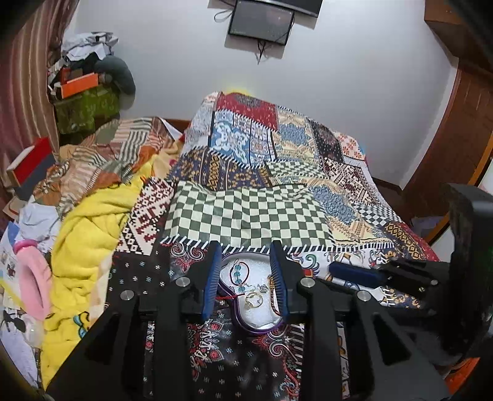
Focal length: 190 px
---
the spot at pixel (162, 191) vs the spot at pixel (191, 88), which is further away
the spot at pixel (191, 88)
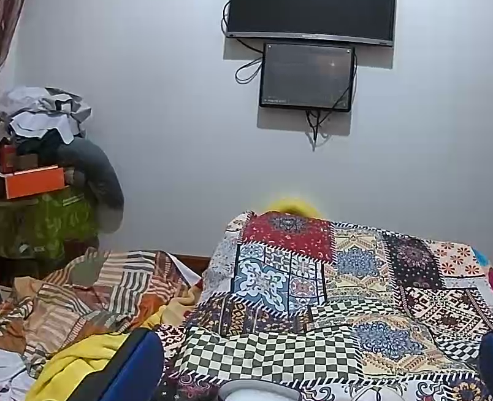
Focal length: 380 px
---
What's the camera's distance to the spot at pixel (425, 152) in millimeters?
1573 millimeters
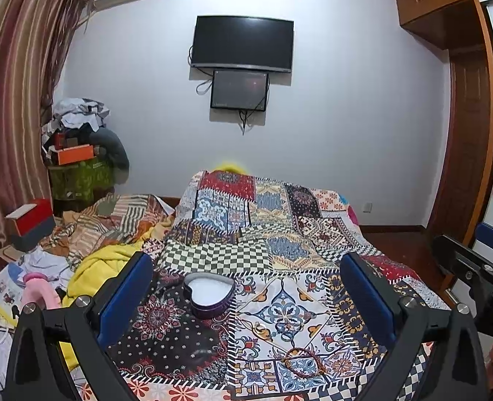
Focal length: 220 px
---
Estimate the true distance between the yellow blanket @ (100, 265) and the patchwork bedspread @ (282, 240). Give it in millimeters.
509 millimeters
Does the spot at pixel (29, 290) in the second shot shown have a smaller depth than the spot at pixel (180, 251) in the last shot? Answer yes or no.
no
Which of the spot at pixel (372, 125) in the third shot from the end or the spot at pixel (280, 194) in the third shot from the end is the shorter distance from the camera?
the spot at pixel (280, 194) in the third shot from the end
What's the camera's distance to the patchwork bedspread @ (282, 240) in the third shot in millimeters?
638 millimeters
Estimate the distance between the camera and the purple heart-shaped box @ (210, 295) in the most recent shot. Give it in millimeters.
385 millimeters
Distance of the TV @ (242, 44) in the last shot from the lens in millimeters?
1318 millimeters
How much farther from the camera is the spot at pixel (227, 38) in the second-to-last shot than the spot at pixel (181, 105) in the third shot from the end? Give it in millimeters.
329 millimeters
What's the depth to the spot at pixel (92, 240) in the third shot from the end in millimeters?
238 millimeters
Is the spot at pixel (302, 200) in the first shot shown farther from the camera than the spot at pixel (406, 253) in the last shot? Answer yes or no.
no
